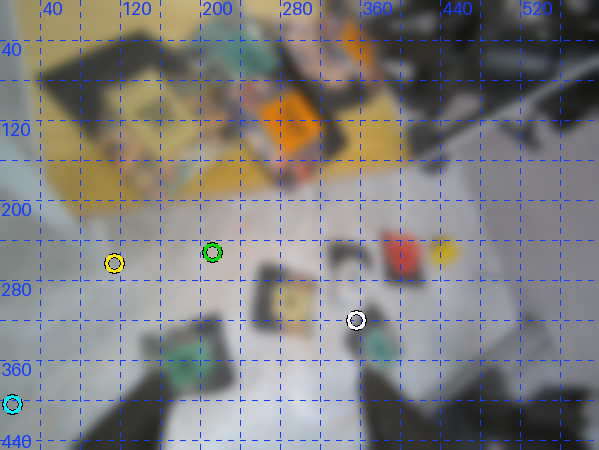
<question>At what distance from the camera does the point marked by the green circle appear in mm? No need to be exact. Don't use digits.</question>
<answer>two hundred ninety-six millimetres</answer>
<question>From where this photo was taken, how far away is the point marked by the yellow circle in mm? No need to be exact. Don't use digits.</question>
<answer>two hundred forty-one millimetres</answer>
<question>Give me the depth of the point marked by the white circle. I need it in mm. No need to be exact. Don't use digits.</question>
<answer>three hundred seventy-four millimetres</answer>
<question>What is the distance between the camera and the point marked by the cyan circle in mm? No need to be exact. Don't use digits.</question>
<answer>one hundred seventy-six millimetres</answer>
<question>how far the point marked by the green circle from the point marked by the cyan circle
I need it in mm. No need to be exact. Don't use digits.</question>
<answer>two hundred fourteen millimetres</answer>
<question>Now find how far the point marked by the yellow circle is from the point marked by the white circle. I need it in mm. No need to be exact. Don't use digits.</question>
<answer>three hundred twenty millimetres</answer>
